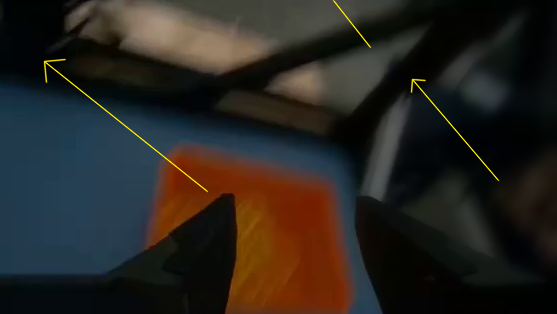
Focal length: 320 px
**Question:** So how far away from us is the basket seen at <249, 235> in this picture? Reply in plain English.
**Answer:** It's roughly 28.1 centimetres from the lens.

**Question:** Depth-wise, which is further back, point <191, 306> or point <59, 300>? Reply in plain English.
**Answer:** Point <191, 306>, by depth.

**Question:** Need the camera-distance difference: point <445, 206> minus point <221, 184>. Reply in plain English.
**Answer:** Close to 168.0 centimetres.

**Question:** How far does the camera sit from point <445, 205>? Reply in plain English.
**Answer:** 195.8 centimetres from the camera.

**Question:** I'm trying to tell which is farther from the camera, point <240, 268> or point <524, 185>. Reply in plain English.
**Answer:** Point <524, 185>, by depth.

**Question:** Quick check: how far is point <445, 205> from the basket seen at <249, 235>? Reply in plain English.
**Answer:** That's roughly 197.9 centimetres.

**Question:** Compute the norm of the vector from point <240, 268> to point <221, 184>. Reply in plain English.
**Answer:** That's roughly 7.0 centimetres.

